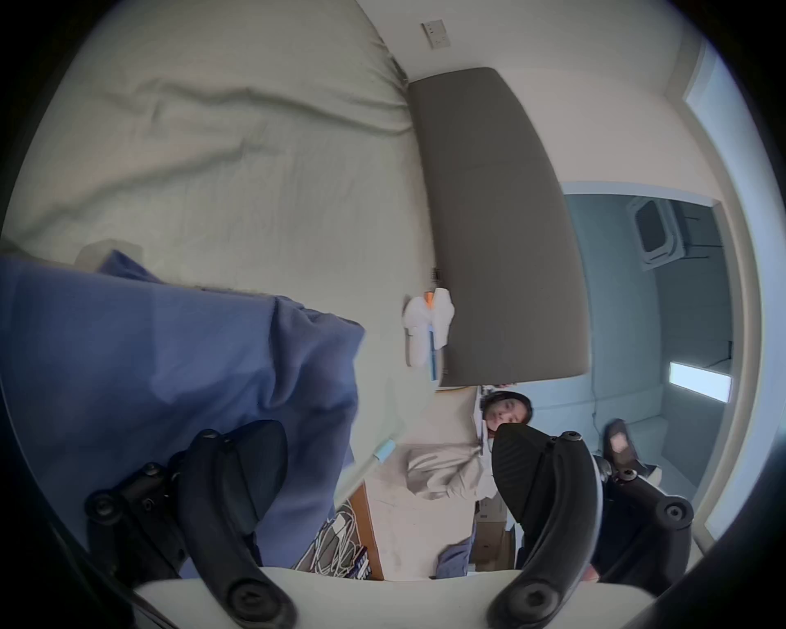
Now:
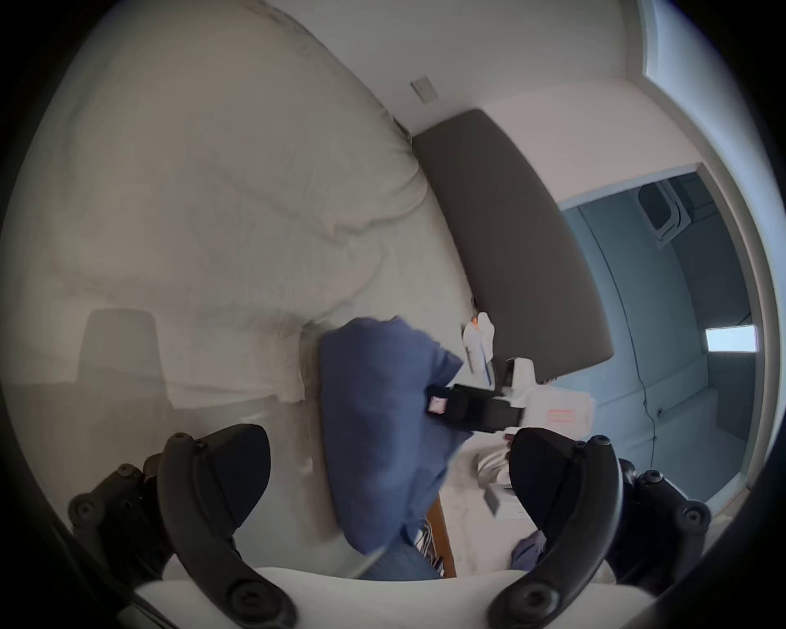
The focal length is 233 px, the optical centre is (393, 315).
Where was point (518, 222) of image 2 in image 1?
[509, 191]
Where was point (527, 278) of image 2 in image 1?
[507, 258]
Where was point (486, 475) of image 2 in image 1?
[417, 475]
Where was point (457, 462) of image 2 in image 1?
[389, 456]
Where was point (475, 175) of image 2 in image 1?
[471, 131]
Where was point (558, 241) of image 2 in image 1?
[553, 224]
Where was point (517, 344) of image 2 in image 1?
[479, 335]
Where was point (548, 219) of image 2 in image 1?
[547, 197]
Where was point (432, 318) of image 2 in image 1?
[340, 273]
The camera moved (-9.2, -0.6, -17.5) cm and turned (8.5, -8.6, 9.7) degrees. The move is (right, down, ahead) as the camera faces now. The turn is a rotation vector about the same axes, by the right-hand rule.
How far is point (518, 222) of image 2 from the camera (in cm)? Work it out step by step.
Same point in image 1: (509, 191)
Lens distortion: too large to triangulate
Depth by eye ≈ 82.8 cm
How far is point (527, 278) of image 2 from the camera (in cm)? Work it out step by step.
Same point in image 1: (507, 258)
Lens distortion: too large to triangulate
Depth by eye ≈ 80.1 cm
